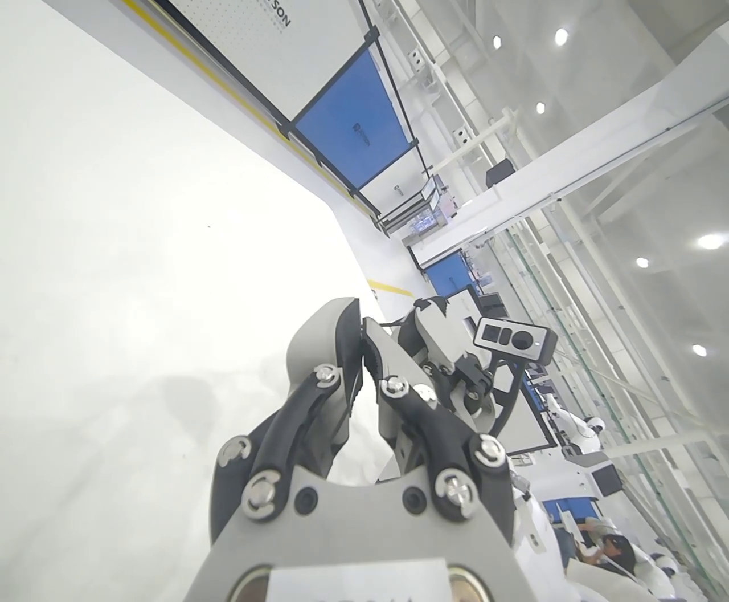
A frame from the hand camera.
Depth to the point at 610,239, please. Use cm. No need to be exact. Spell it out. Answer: Three hundred twenty-one centimetres
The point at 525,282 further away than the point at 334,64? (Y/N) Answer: Y
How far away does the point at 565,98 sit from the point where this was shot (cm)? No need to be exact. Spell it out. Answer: Two hundred sixty-seven centimetres
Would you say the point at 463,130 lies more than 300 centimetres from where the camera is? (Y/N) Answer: Y
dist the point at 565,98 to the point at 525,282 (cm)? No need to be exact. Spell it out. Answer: Two hundred forty-seven centimetres
